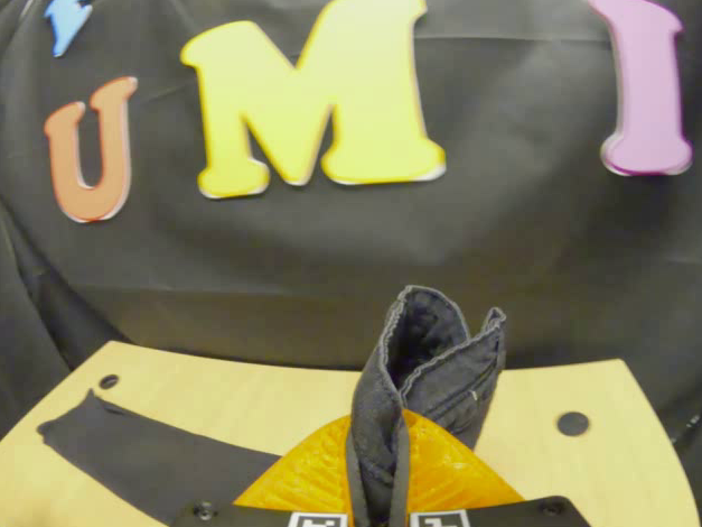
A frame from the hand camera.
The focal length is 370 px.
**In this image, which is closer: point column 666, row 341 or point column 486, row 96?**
point column 486, row 96

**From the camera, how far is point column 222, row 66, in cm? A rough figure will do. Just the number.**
43

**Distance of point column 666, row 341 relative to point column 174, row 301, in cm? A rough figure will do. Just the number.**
92

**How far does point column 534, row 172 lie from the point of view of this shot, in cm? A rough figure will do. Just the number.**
40

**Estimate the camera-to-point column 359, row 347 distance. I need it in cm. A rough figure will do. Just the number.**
58

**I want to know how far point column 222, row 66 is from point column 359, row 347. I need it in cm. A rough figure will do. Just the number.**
55

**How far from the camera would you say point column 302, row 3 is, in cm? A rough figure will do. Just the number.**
37

